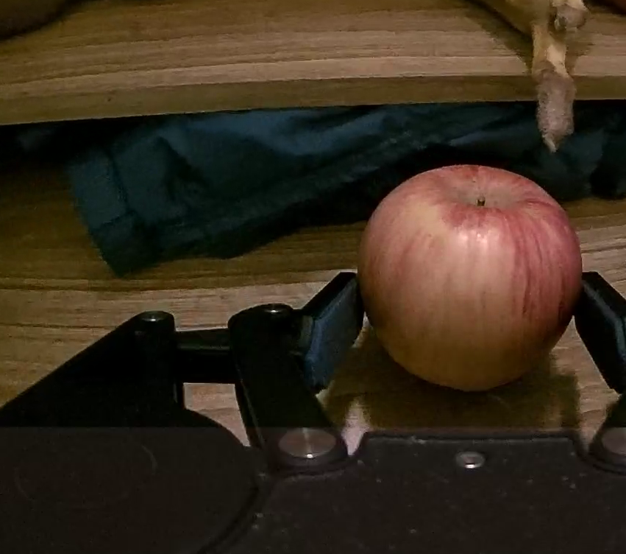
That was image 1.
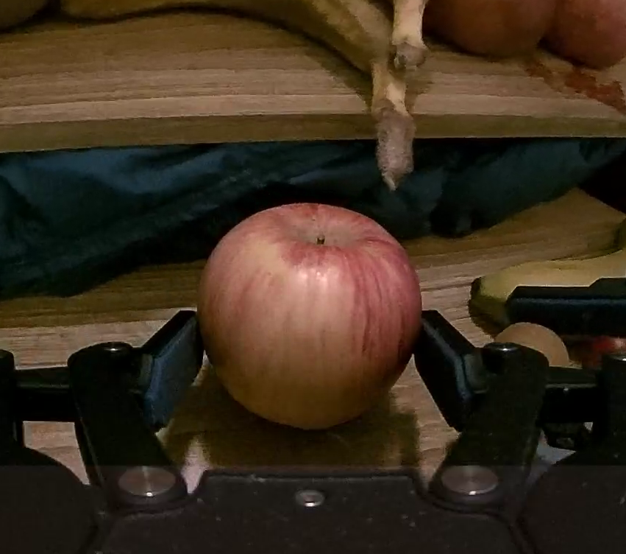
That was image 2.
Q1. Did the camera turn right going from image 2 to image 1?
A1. no

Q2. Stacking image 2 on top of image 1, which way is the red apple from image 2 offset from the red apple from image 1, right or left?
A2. left

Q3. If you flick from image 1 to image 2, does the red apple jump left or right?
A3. left

